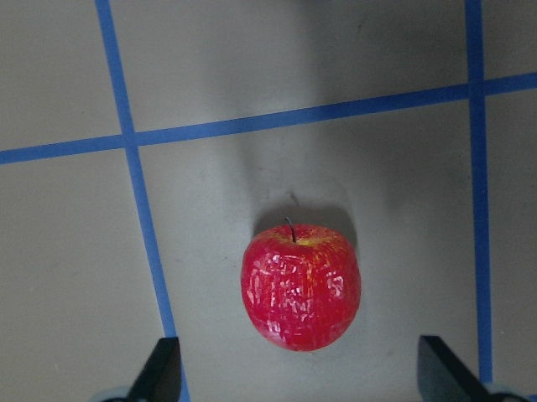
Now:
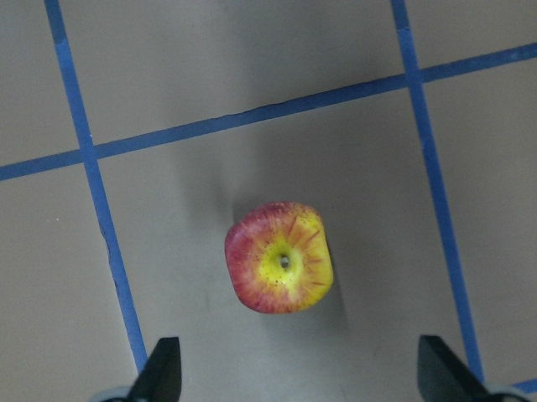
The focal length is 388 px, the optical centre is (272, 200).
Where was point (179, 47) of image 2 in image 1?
out of view
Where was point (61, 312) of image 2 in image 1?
out of view
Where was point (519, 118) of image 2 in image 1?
out of view
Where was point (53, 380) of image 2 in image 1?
[13, 37]
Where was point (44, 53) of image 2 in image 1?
out of view
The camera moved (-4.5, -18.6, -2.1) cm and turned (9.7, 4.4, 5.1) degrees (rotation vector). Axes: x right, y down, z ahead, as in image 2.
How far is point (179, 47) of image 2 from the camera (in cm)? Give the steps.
Same point in image 1: out of view, so can't triangulate
Estimated depth ≈ 27.4 cm
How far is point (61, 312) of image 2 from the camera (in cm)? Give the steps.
Same point in image 1: out of view, so can't triangulate
Estimated depth ≈ 28.6 cm
